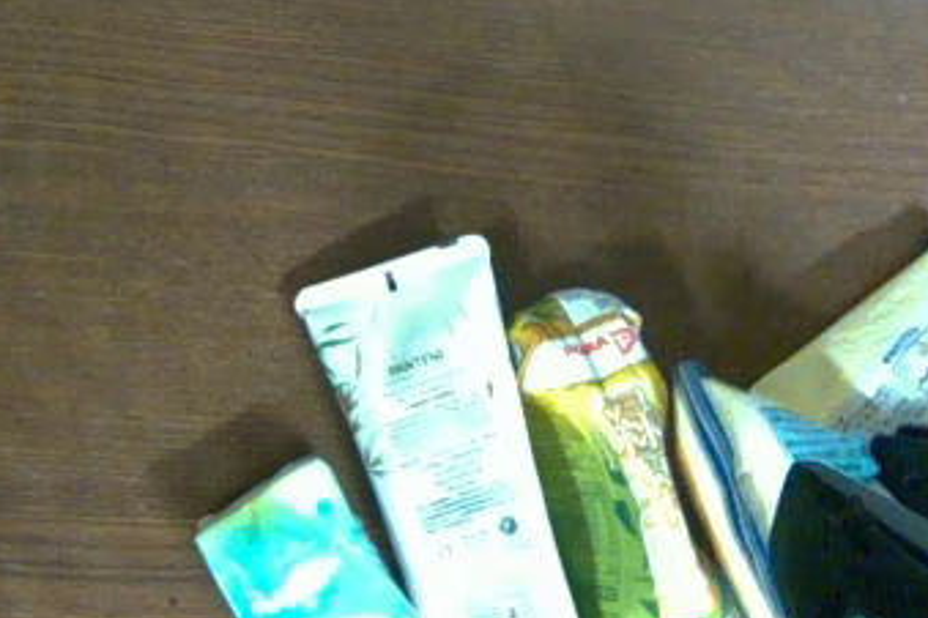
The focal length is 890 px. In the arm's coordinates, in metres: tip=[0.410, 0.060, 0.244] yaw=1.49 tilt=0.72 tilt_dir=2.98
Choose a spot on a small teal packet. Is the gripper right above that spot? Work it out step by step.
Small teal packet: at (324, 611)
Where the gripper would land: (287, 462)
Error right in the picture ≈ 0.014 m
Error up in the picture ≈ -0.049 m
Picture right, in the arm's axes = (cos(yaw), sin(yaw)) = (cos(1.49), sin(1.49)) = (0.081, 0.997)
Picture up, in the arm's axes = (-sin(yaw), cos(yaw)) = (-0.997, 0.081)
Move = error right × picture right + error up × picture up = 0.014 × (0.081, 0.997) + (-0.049) × (-0.997, 0.081) = (0.050, 0.010) m
Target = tip + move = (0.410, 0.060) + (0.050, 0.010) = (0.460, 0.070) m
Length of the move = √(0.050² + 0.010²) = 0.051 m
Lined up (within 0.02 m)? 0.051 ≥ 0.02, so no
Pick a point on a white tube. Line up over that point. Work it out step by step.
White tube: at (403, 321)
Where the gripper would land: (287, 462)
Error right in the picture ≈ 0.043 m
Error up in the picture ≈ 0.053 m
Picture right, in the arm's axes = (cos(yaw), sin(yaw)) = (cos(1.49), sin(1.49)) = (0.081, 0.997)
Picture up, in the arm's axes = (-sin(yaw), cos(yaw)) = (-0.997, 0.081)
Move = error right × picture right + error up × picture up = 0.043 × (0.081, 0.997) + 0.053 × (-0.997, 0.081) = (-0.049, 0.047) m
Target = tip + move = (0.410, 0.060) + (-0.049, 0.047) = (0.361, 0.107) m
Length of the move = √((-0.049)² + 0.047²) = 0.068 m
Lined up to begin with (within 0.02 m)? 0.068 ≥ 0.02, so no
